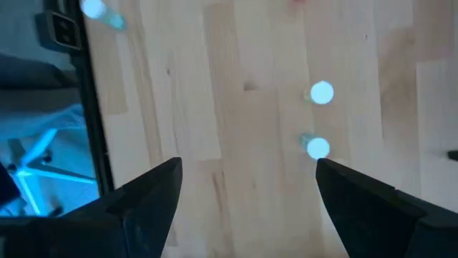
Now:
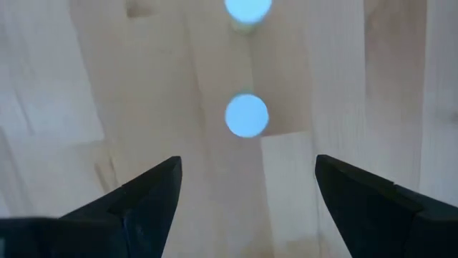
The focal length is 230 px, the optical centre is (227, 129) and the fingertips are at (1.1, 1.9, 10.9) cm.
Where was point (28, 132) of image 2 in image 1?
[176, 151]
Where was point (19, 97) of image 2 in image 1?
[174, 126]
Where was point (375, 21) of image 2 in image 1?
[387, 97]
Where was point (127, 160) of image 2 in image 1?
[233, 175]
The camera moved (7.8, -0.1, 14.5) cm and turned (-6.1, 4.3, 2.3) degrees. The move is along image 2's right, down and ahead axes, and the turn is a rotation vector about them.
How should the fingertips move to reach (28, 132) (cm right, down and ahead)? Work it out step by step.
In image 1: (176, 151)
Lens distortion: small
With the camera's turn undone = (176, 151) rotated by (6.1, -4.3, -2.3) degrees = (158, 129)
Disparity in x = 158 − 28 = 130 px
Pixels from centre = 158 − 227 = -69 px
Depth = (focal length × move right − pixels from centre × move ahead) ÷ disparity = (230 × 7.8 − (-69) × 14.5) ÷ 130 = (1794 − (-1000.5)) ÷ 130 = 2794.5 ÷ 130 = 21.5 cm
Right of the camera ≈ -18.8 cm
Down from the camera ≈ 0.4 cm
From the fingertips = (right, down, depth) − fingertips = (-18.8, 0.4, 21.5) − (1.1, 1.9, 10.9) = (-19.9, -1.5, 10.6) cm
Is that point where the fingertips would close? no
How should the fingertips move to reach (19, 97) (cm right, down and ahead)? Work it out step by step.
In image 1: (174, 126)
Lens distortion: small
With the camera's turn undone = (174, 126) rotated by (6.1, -4.3, -2.3) degrees = (154, 104)
Disparity in x = 154 − 19 = 135 px
Pixels from centre = 154 − 227 = -73 px
Depth = (focal length × move right − pixels from centre × move ahead) ÷ disparity = (230 × 7.8 − (-73) × 14.5) ÷ 135 = (1794 − (-1058.5)) ÷ 135 = 2852.5 ÷ 135 = 21.1 cm
Right of the camera ≈ -19.3 cm
Down from the camera ≈ -2.9 cm
From the fingertips = (right, down, depth) − fingertips = (-19.3, -2.9, 21.1) − (1.1, 1.9, 10.9) = (-20.4, -4.8, 10.2) cm
Is that point where the fingertips would close? no
